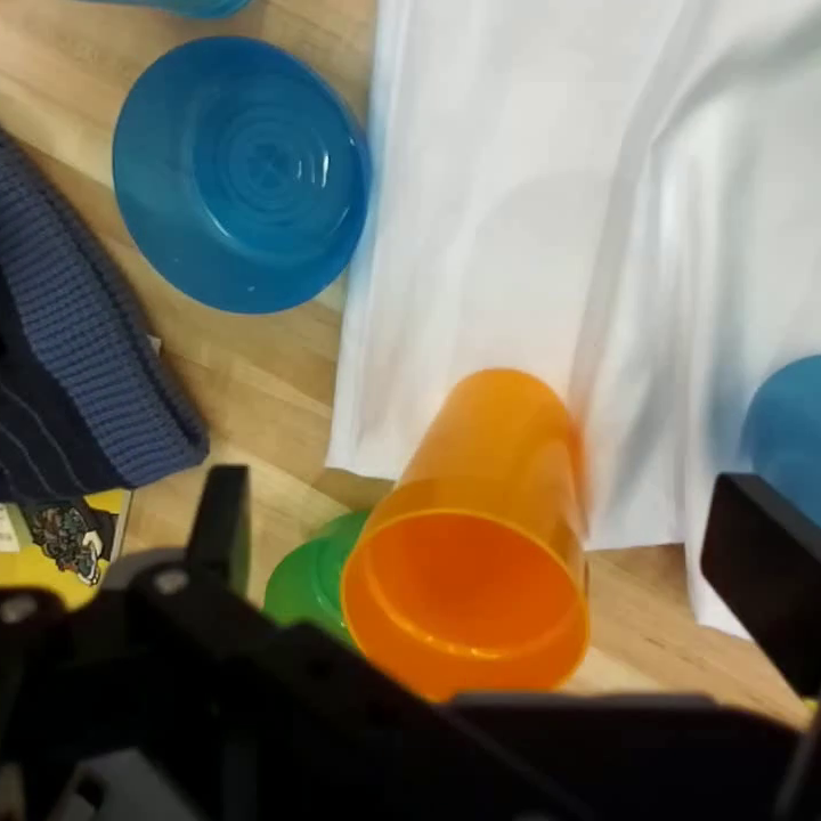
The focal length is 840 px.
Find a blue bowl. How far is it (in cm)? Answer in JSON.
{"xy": [241, 161], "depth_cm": 40.0}
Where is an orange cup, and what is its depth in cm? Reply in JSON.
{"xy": [463, 600], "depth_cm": 34.0}
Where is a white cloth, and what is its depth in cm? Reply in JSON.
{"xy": [672, 214], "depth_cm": 35.1}
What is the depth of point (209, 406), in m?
0.47
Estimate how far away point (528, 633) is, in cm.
32.4
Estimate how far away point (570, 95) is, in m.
0.34
